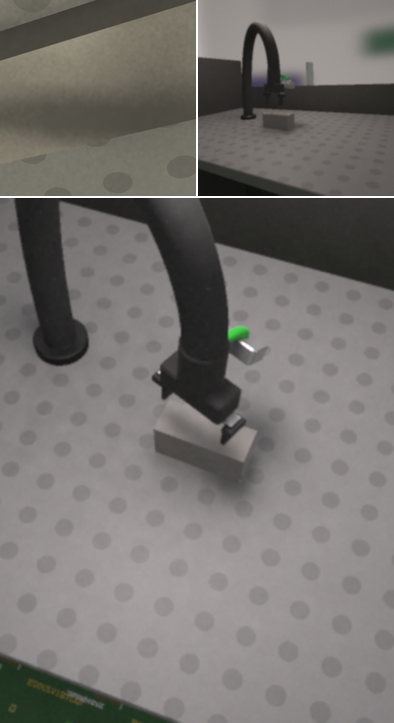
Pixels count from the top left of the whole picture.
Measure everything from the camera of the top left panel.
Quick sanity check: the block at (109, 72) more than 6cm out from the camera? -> yes
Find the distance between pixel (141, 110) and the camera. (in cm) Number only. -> 13.5
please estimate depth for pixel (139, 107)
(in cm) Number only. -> 13.4
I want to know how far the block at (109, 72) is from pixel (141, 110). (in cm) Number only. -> 2.5
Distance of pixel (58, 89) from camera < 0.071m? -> no
